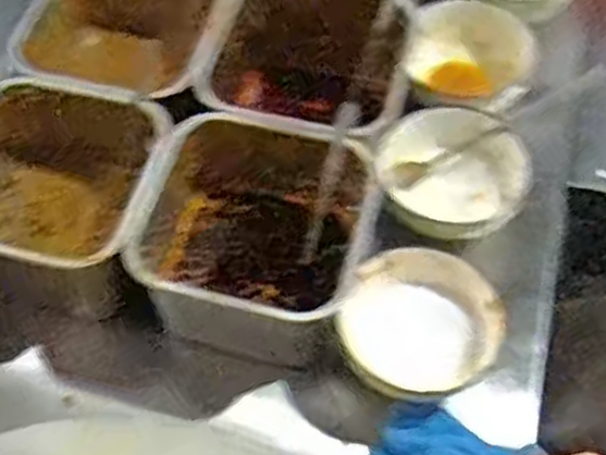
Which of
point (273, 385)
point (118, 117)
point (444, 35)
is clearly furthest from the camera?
point (444, 35)

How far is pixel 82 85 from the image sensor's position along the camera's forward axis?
67.0 cm

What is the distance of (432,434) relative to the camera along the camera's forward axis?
608 millimetres

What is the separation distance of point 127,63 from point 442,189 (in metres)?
0.316

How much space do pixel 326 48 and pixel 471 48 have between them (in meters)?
0.139

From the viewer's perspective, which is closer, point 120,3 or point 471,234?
point 471,234

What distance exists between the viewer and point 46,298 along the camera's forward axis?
674 mm

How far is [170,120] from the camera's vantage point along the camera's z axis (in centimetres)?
65.7

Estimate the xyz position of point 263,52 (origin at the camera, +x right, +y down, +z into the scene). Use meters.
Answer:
(-0.036, -0.159, 0.787)

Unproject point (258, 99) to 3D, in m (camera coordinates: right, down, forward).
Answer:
(-0.042, -0.119, 0.801)

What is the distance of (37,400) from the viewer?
67.1 centimetres

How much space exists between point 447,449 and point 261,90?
369 millimetres

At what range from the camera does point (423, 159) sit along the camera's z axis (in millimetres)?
735

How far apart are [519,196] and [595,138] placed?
0.137m

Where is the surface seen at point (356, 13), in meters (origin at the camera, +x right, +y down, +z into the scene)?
(0.045, -0.183, 0.749)

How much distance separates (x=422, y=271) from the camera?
661 mm

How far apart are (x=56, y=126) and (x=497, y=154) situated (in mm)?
365

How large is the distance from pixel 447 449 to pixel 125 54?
0.459 m

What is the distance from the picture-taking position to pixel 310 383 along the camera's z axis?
66.1 cm

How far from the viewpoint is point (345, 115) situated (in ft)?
2.105

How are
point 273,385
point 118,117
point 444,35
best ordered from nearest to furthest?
1. point 273,385
2. point 118,117
3. point 444,35

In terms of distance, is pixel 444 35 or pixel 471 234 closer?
pixel 471 234

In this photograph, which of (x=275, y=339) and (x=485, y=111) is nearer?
(x=275, y=339)
